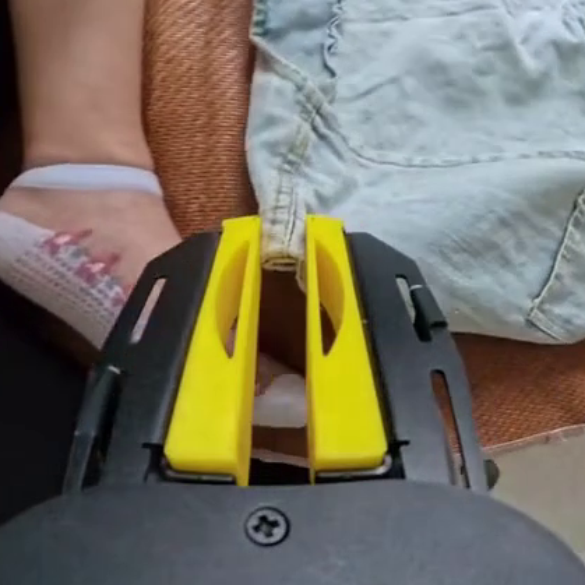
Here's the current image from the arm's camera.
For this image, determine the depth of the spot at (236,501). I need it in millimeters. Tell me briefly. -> I'd estimate 54 millimetres.
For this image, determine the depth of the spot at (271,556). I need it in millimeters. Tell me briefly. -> I'd estimate 49 millimetres.
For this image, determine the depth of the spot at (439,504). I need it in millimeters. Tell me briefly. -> I'd estimate 53 millimetres.
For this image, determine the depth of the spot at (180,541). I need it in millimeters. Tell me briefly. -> I'd estimate 50 millimetres.
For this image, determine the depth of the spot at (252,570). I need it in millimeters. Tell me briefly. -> I'd estimate 47 millimetres.
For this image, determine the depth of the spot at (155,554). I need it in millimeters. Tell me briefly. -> I'd estimate 48 millimetres.
